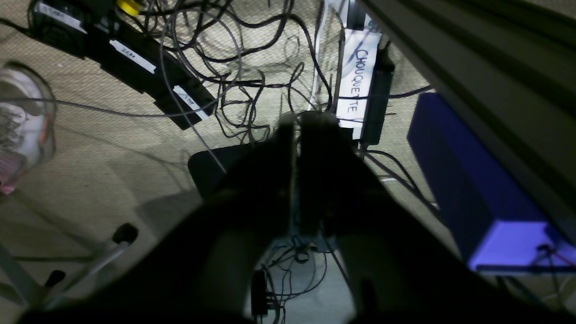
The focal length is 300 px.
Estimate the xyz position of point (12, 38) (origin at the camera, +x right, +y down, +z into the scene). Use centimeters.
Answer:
(-60.6, -27.3, 68.1)

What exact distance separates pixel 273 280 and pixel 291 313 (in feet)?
0.869

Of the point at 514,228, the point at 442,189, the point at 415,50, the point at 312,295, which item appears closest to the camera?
the point at 514,228

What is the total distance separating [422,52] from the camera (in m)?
0.236

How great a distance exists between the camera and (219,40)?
0.637 metres

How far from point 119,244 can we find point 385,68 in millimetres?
1000

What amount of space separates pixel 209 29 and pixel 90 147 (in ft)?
1.617

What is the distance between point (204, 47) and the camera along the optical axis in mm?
650

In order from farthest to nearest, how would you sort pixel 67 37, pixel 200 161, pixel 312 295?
pixel 312 295 > pixel 200 161 > pixel 67 37

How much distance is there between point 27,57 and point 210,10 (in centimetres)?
47.5

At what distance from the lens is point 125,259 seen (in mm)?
1143

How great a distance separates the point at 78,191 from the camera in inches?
37.40

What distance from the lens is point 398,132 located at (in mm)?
776

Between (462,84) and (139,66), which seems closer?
(462,84)

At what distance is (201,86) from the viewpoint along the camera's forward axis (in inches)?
26.78

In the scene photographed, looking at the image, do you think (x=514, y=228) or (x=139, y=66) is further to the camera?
(x=139, y=66)

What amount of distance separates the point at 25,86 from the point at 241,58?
504 mm

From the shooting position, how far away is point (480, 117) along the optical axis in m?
0.159

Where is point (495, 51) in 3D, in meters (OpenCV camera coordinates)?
(0.110, -0.058, 0.148)

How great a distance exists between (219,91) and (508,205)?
25.91 inches

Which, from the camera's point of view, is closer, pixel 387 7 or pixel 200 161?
pixel 387 7

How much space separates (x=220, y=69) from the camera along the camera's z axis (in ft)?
2.221

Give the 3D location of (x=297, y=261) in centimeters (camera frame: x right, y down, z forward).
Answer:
(4.0, 37.8, 114.3)
